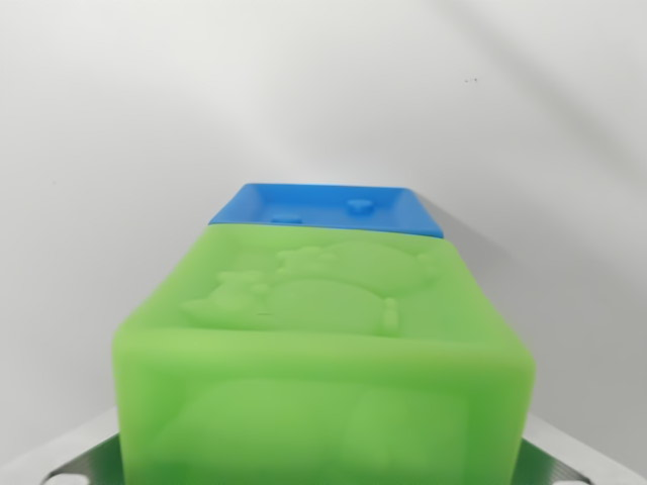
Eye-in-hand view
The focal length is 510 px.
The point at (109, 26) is 0 millimetres above the work surface.
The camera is 163 millimetres above the work surface.
